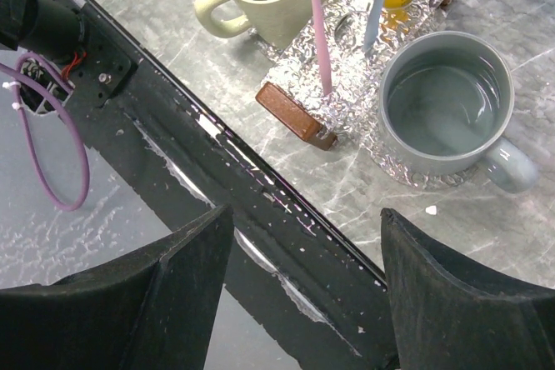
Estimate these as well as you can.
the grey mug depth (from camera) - 24.4 cm.
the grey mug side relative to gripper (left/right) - Right.
